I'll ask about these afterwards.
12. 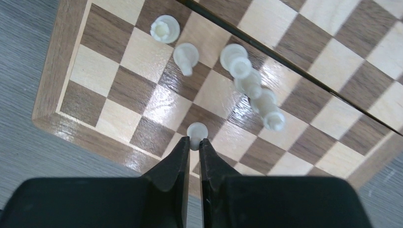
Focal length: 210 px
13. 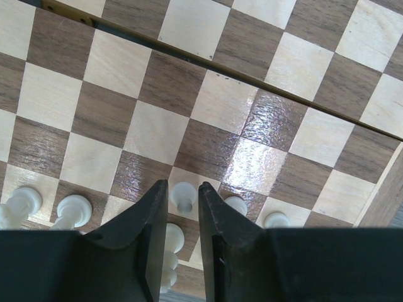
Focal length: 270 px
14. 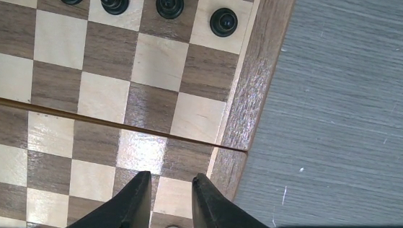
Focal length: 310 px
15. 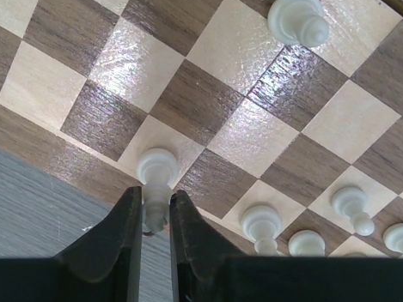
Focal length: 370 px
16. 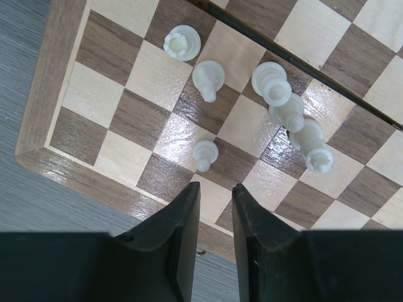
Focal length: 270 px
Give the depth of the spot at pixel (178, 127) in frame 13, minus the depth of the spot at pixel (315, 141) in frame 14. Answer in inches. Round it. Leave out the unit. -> -3
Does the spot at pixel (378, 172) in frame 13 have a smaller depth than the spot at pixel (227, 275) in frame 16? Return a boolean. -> True
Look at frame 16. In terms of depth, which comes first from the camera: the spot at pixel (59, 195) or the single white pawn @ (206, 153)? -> single white pawn @ (206, 153)
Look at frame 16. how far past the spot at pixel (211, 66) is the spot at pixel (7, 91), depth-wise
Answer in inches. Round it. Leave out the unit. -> 2
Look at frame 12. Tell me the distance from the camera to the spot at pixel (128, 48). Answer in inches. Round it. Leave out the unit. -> 6
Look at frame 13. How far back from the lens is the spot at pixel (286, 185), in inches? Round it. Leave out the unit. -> 7
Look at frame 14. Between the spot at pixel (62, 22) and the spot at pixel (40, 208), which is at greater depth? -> spot at pixel (40, 208)
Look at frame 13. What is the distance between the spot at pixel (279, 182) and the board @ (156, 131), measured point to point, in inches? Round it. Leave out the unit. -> 3
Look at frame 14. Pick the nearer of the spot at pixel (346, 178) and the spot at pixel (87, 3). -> spot at pixel (87, 3)
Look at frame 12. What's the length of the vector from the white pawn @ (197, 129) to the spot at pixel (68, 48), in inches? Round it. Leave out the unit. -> 4
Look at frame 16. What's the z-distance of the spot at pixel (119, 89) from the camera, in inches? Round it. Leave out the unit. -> 6
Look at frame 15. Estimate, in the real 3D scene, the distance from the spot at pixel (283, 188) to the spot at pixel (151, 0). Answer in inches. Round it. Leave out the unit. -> 4
